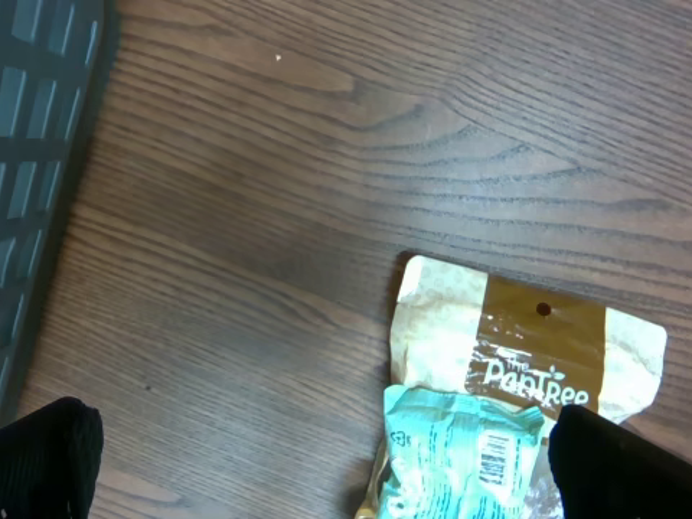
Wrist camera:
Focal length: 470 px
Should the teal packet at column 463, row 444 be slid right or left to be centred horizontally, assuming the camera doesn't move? Left
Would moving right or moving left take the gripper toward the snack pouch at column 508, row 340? Right
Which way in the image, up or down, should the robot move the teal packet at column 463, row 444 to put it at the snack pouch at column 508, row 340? Up
